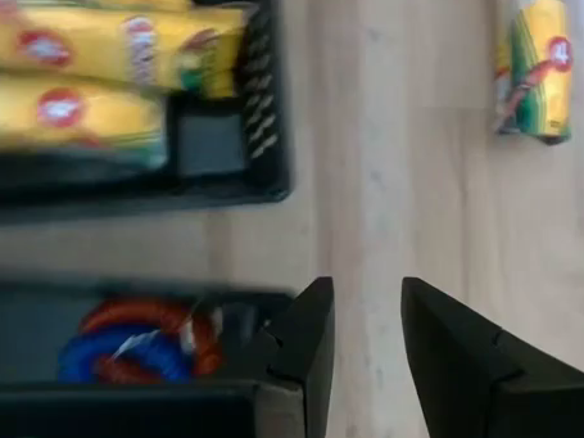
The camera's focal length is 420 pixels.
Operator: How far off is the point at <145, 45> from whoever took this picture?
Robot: 5.5 inches.
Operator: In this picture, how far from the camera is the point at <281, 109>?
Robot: 5.3 inches.
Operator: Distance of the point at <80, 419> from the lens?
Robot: 1.5 inches.
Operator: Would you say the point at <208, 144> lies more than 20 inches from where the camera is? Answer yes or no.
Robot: No.
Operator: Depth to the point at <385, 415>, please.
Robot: 7.5 inches.
